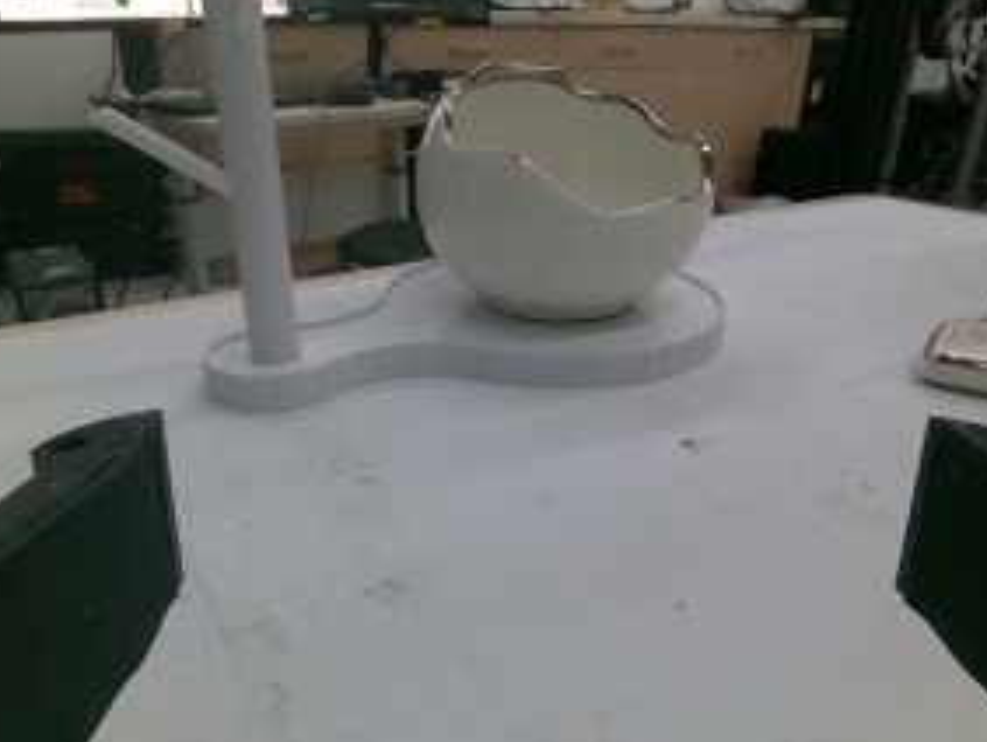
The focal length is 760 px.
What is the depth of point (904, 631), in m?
0.19
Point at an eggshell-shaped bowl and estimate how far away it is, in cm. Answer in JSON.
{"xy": [593, 236], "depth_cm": 30.3}
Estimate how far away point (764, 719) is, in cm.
16.3
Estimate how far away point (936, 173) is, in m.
3.40
